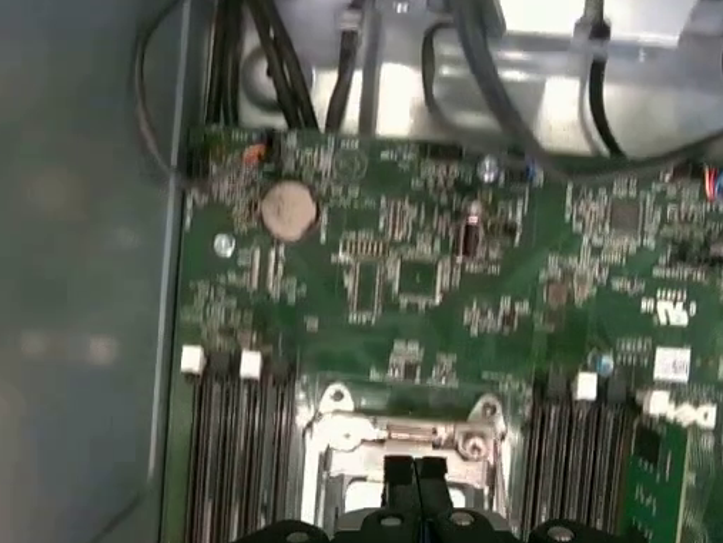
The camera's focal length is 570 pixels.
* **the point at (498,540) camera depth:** 10.3 cm
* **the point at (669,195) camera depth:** 20.2 cm
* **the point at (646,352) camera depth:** 20.4 cm
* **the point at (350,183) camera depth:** 20.8 cm
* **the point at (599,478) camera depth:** 20.3 cm
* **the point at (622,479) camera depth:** 19.9 cm
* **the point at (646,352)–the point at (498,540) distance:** 13.1 cm
